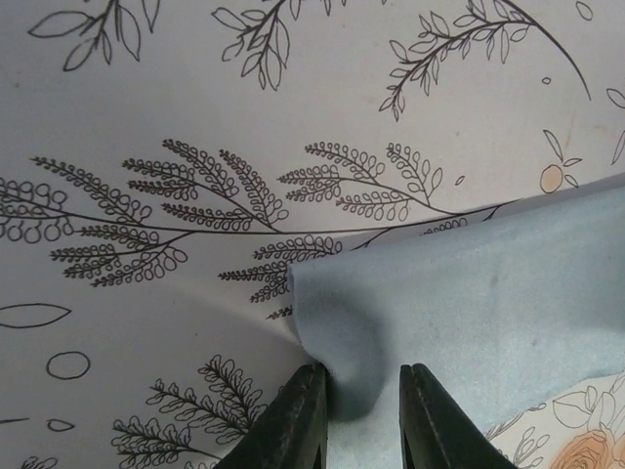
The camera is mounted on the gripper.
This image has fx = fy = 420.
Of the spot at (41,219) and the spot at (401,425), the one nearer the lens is the spot at (41,219).
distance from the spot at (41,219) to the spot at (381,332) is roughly 7.0 centimetres
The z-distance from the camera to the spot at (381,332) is 9.9 centimetres.
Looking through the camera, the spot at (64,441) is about 8.2 centimetres away.
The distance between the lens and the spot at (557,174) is 10.8 centimetres.
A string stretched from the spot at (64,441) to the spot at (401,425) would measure 7.0 centimetres.
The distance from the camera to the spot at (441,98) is 9.0 centimetres.
